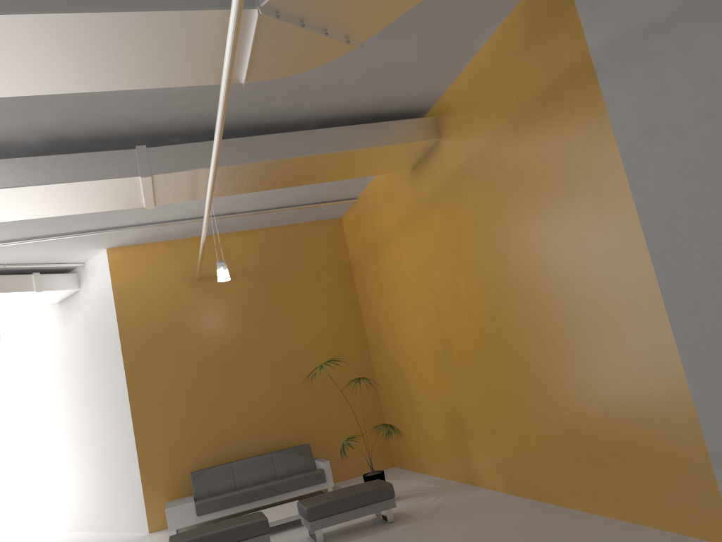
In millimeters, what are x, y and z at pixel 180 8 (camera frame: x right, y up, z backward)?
(-1145, 1661, -3965)

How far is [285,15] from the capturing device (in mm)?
4267

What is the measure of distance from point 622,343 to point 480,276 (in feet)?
7.13

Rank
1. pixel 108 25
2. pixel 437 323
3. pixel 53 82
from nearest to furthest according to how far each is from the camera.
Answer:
pixel 108 25 → pixel 53 82 → pixel 437 323

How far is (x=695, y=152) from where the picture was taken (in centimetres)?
429

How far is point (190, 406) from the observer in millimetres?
10028

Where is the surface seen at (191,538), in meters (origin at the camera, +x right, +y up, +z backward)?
(-1.71, -2.70, -6.32)

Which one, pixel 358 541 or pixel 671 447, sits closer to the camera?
pixel 671 447

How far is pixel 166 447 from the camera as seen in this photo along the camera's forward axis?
9.79 metres

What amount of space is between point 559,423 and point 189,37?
4593 mm

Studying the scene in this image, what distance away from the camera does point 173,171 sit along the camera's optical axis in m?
6.34

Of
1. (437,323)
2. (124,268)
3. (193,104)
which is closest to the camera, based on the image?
(193,104)

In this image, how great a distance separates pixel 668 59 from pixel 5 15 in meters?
4.29

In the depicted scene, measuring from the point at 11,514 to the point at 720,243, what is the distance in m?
14.6

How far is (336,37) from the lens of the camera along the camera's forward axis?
4633 millimetres

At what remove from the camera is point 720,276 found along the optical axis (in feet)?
13.8

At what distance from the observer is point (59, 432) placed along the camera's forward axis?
11.6 meters

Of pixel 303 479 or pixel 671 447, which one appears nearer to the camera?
pixel 671 447

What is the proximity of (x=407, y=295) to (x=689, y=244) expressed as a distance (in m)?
4.96

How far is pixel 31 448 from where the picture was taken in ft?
41.3

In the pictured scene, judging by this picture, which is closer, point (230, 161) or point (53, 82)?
point (53, 82)

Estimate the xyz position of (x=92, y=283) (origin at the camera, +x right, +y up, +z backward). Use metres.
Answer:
(-4.55, -0.21, -10.58)

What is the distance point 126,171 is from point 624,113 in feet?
15.0
